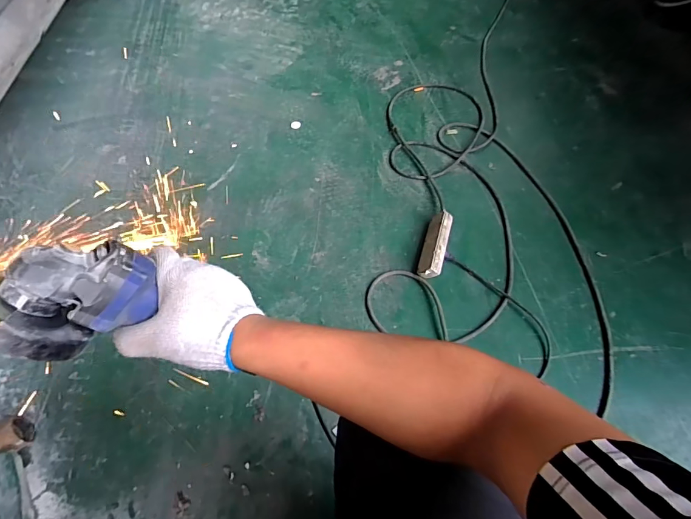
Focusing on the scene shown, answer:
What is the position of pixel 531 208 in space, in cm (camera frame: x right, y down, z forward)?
(48.4, -13.2, 100.1)

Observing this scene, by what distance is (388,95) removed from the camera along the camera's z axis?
1.25 metres

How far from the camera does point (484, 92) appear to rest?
1.23 m

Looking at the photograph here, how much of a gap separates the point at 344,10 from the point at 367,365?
158.1 cm

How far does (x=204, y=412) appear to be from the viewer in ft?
2.55

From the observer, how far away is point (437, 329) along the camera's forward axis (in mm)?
848

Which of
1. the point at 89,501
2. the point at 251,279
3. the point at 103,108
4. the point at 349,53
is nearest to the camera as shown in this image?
the point at 89,501

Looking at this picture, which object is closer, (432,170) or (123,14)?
(432,170)

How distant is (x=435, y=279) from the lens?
2.952 ft

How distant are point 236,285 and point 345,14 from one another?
1.46 m

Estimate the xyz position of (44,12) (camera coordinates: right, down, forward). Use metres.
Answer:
(-0.538, -0.441, 0.686)

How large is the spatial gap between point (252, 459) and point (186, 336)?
50.6 cm

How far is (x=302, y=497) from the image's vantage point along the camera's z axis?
69.8 cm

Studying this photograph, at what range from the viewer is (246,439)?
75.1 cm

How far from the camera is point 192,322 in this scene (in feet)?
1.11

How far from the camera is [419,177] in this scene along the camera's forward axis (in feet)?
3.53

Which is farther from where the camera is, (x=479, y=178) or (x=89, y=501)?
(x=479, y=178)

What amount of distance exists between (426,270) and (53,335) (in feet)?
2.33

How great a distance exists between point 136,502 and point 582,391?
903 millimetres

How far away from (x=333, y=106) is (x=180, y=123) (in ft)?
1.58

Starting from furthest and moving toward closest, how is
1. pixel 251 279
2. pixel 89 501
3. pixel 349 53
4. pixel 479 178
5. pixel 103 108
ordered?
pixel 349 53
pixel 103 108
pixel 479 178
pixel 251 279
pixel 89 501

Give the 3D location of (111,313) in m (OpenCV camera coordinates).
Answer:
(-0.205, 0.048, 0.337)
